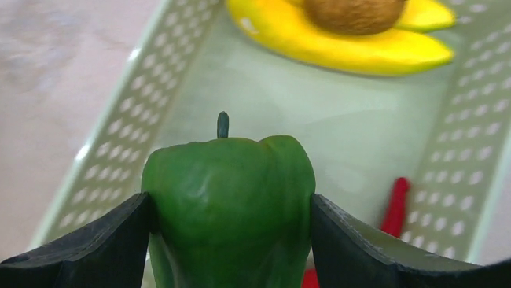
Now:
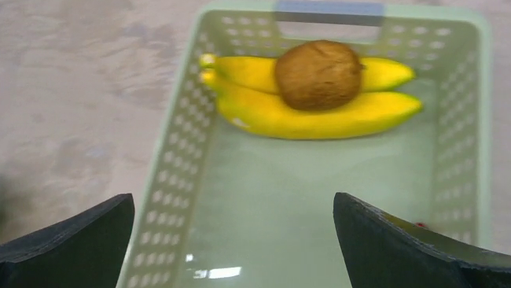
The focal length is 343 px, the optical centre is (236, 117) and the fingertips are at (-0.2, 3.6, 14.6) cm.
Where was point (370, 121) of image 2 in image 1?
[393, 61]
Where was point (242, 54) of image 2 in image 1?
out of view
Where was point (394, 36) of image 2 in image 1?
out of view
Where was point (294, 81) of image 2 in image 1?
out of view
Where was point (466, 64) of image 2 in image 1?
out of view
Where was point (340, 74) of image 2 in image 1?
out of view
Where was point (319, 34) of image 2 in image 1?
out of view
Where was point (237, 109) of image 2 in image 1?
[249, 8]
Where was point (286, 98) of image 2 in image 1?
[311, 10]
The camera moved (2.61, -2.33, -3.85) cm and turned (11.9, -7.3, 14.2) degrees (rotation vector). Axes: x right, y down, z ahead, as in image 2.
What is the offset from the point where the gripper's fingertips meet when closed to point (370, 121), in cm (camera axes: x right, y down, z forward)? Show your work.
Match in image 1: (393, 61)
Lens distortion: small
Without the rotation = (393, 61) rotated by (-11.9, 7.3, -14.2) degrees = (433, 87)
Shift in x = 433 - 370 = 63 px
Pixels from centre = 433 - 236 = 197 px
Depth = (focal length · move right - pixels from centre · move ahead) / shift = (343 · 2.61 - 197 · (-3.85)) / 63 = (895.23 - (-758.45)) / 63 = 1653.68 / 63 = 26.2 cm
Right of the camera = (x - centre x) · depth / focal length = (370 - 236) · 26.2 / 343 = 10.2 cm
Down from the camera = (y - centre y) · depth / focal length = (121 - 117) · 26.2 / 343 = 0.3 cm
From the fingertips = (right, down, depth) - fingertips = (10.2, 0.3, 26.2) - (-0.2, 3.6, 14.6) = (10.4, -3.3, 11.6) cm
Is that point where the fingertips would close? no
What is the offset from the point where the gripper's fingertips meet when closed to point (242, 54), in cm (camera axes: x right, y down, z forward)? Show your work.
Match in image 1: out of view, so can't triangulate
Depth by eye ≈ 33.0 cm
Right of the camera = (x - centre x) · depth / focal length = (242 - 236) · 33.0 / 343 = 0.6 cm
Down from the camera = (y - centre y) · depth / focal length = (54 - 117) · 33.0 / 343 = -6.1 cm
From the fingertips = (right, down, depth) - fingertips = (0.6, -6.1, 33.0) - (-0.2, 3.6, 14.6) = (0.8, -9.7, 18.4) cm
Is that point where the fingertips would close? no
